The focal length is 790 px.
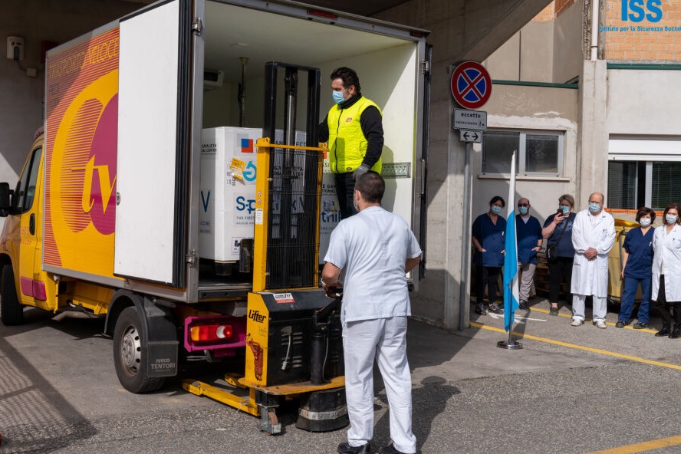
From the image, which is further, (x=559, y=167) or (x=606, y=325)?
(x=559, y=167)

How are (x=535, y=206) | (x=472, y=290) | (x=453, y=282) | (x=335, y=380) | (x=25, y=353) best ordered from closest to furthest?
(x=335, y=380) < (x=25, y=353) < (x=453, y=282) < (x=472, y=290) < (x=535, y=206)

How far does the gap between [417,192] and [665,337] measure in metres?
4.84

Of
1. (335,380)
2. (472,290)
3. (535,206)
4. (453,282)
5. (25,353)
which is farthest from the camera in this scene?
(535,206)

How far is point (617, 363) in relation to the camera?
8.52 metres

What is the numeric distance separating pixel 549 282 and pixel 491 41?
452cm

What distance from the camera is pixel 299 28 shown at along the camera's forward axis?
6.80 m

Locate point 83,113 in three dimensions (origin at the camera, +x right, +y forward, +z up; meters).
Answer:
(-2.39, 7.34, 1.06)

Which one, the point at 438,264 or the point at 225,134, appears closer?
the point at 225,134

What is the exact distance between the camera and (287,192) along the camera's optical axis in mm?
6030

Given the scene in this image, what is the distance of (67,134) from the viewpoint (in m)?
7.68

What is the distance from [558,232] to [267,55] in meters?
6.16

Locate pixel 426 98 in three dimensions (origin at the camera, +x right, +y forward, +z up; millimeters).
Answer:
(777, 7227, 1168)

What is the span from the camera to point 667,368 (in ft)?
27.3

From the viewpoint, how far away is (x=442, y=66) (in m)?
10.2

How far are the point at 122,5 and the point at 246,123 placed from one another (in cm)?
455

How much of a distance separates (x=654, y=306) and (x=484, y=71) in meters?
4.85

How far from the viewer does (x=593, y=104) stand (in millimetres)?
16290

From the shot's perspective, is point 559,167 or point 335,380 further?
point 559,167

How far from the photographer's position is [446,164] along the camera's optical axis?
33.3ft

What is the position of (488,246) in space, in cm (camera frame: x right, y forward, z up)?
(216, 1159, -29)

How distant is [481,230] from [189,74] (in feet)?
22.6

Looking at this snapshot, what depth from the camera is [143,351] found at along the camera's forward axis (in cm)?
620
